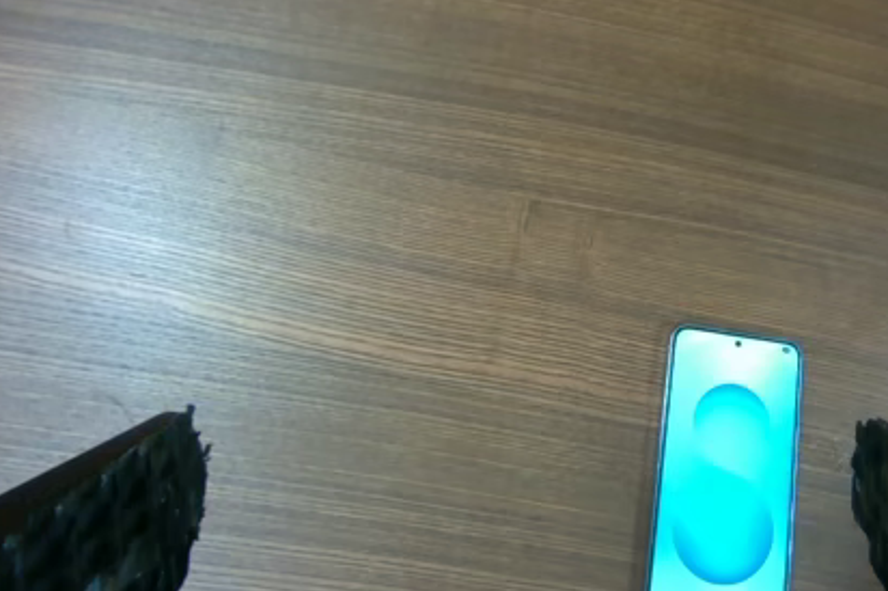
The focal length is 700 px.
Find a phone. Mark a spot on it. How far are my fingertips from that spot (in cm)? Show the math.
Where the fingertips would meet: at (535, 457), depth ≈ 9.5 cm
Phone: at (736, 376), depth ≈ 35.9 cm
Forward = object depth - fingertip depth = 35.9 - 9.5 = 26.4 cm
Right of the fingertips ≈ 10.0 cm
Down from the fingertips ≈ 5.2 cm
Distance = sqrt(forward^2 + right^2 + down^2) = sqrt(26.4^2 + 10.0^2 + 5.2^2) = 28.7 cm
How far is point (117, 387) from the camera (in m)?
0.330
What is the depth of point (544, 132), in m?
0.388
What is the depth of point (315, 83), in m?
0.379
